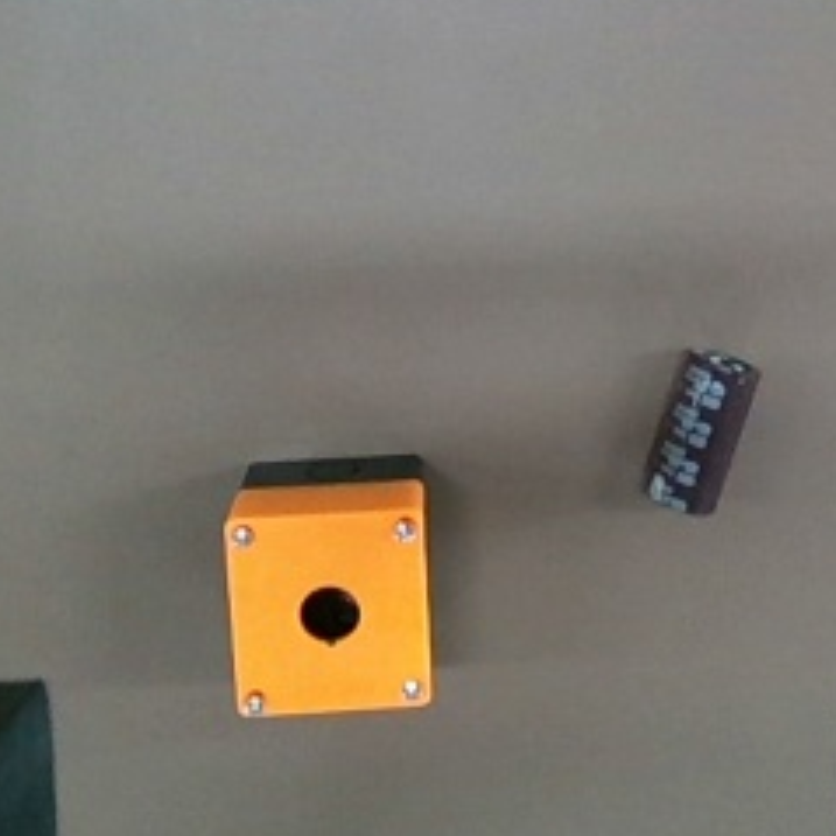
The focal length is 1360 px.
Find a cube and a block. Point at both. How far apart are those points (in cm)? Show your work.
Cube: at (330, 606), depth ≈ 51.1 cm
Block: at (697, 438), depth ≈ 53.5 cm
Difference across the image ≈ 15.3 cm
Depth difference = 53.5 − 51.1 = 2.4 cm
Distance = √(difference across the image² + depth difference²) = √(15.3² + 2.4²) = 15.5 cm
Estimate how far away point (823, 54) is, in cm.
53.8
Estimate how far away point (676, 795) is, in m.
0.59
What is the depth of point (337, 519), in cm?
48.9
